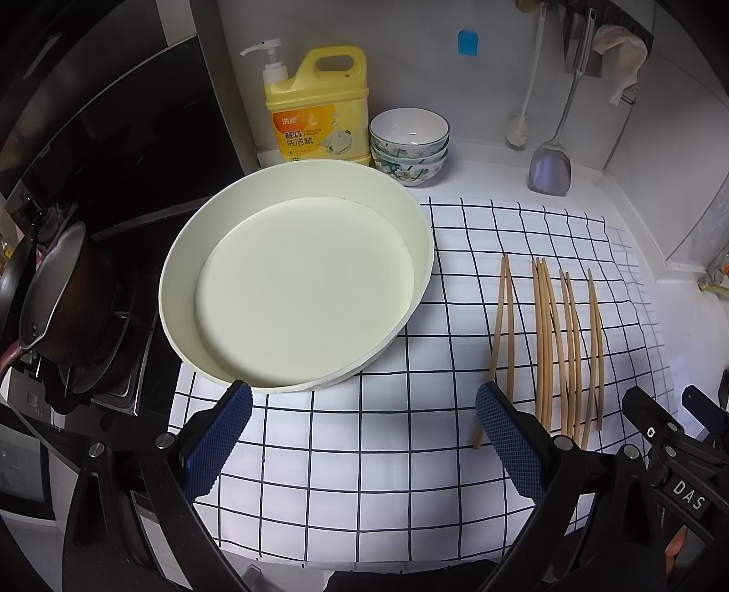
Tell me which of pixel (321, 415) and the round white tray at (296, 291) sits nearer to the lens.
=> pixel (321, 415)
Check whether pixel (303, 274) lies at a greater depth than pixel (216, 373). Write 1 for yes and 0 for no.
=> 1
How far off is the checked cloth at (365, 456) from whoever took this picture?
=> 23 centimetres
From where the camera stands, is pixel (323, 534) or pixel (372, 281) closer?
=> pixel (323, 534)
How far off is pixel (476, 503) from whoever took this picture?
=> 20 centimetres
What's the z-distance of pixel (585, 373) from the camera?
=> 25 centimetres
Taking depth into account, what's the distance between the round white tray at (296, 291) and the checked cloth at (365, 456)?
=> 18 centimetres
